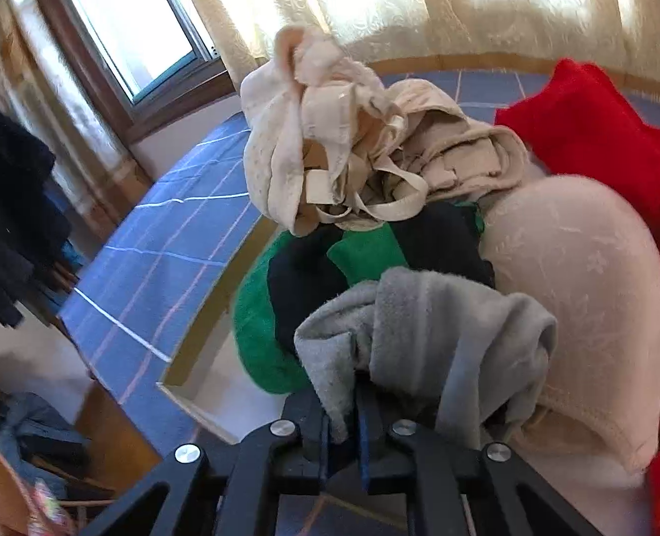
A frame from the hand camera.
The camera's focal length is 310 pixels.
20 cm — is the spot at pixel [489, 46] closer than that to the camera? No.
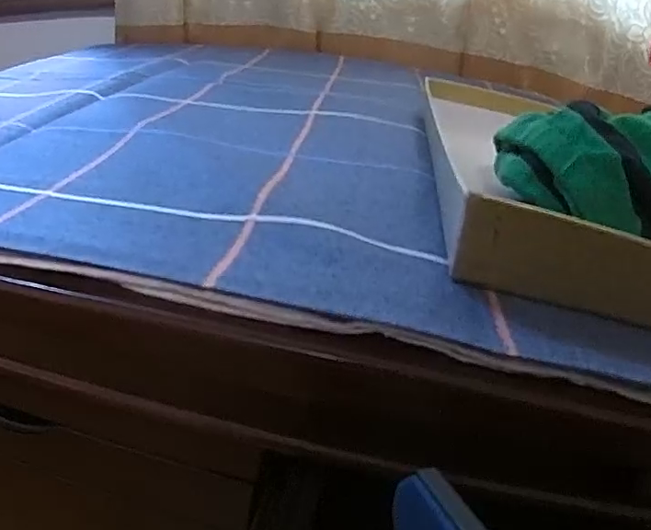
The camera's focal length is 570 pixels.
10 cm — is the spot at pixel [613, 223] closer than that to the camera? No.
